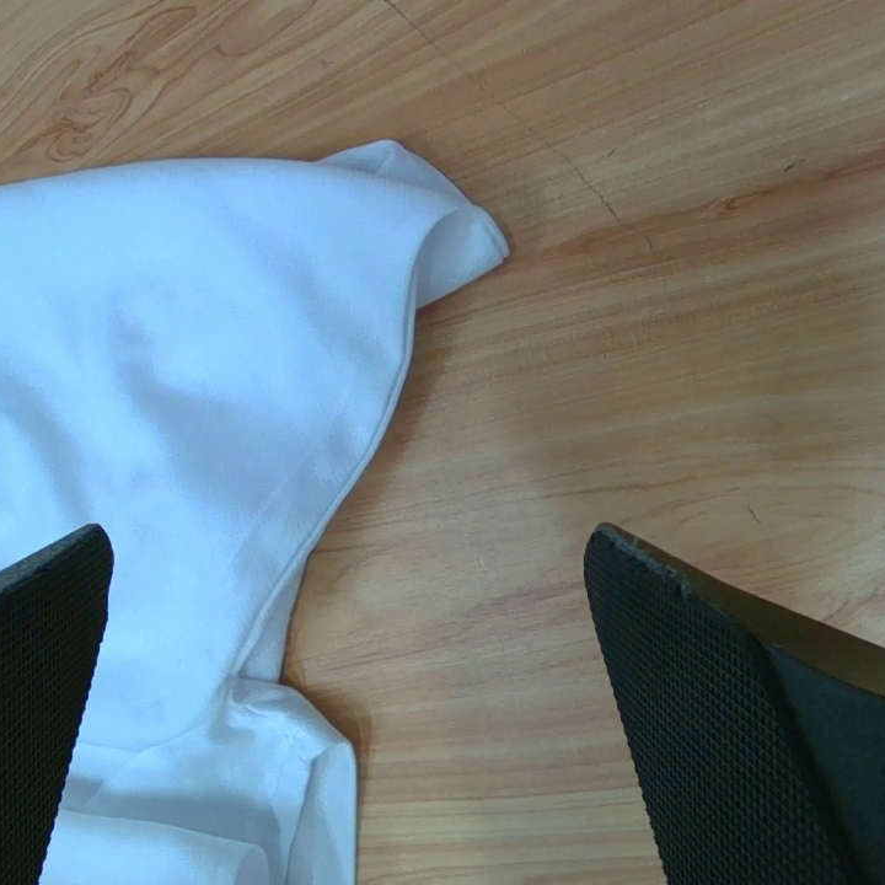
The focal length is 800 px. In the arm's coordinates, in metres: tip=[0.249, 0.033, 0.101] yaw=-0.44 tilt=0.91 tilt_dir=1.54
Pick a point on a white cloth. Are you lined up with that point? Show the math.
White cloth: pixel (96, 346)
Spot straight below the gripper: (504, 477)
Gap right in the picture ≈ -0.147 m
Gap up in the picture ≈ 0.042 m
Picture right, in the arm's axes = (cos(yaw), sin(yaw)) = (cos(-0.44), sin(-0.44)) = (0.905, -0.426)
Picture up, in the arm's axes = (-sin(yaw), cos(yaw)) = (0.426, 0.905)
Move = gap right × picture right + gap up × picture up = -0.147 × (0.905, -0.426) + 0.042 × (0.426, 0.905) = (-0.115, 0.101) m
Target = tip + move = (0.249, 0.033) + (-0.115, 0.101) = (0.134, 0.134) m
Distance to move = √((-0.115)² + 0.101²) = 0.153 m
Lined up (within 0.02 m)? 0.153 ≥ 0.02, so no
